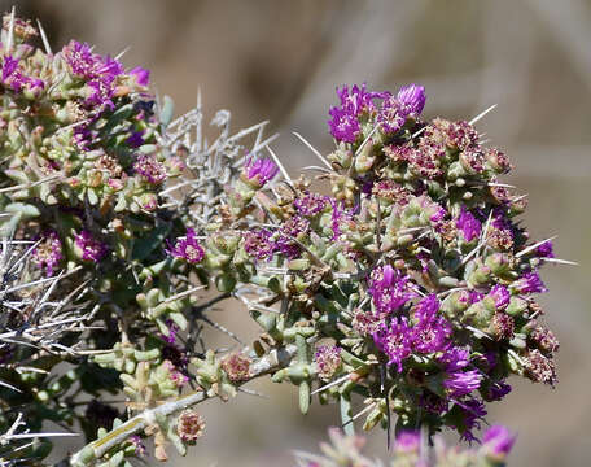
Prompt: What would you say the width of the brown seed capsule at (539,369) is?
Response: 1.0 cm

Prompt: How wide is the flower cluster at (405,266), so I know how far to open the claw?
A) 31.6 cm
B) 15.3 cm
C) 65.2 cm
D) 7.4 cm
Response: D)

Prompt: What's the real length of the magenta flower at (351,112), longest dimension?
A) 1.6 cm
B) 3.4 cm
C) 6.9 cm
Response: A)

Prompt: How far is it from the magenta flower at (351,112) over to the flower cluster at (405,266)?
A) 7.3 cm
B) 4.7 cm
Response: B)

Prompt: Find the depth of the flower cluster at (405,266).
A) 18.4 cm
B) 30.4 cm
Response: B)

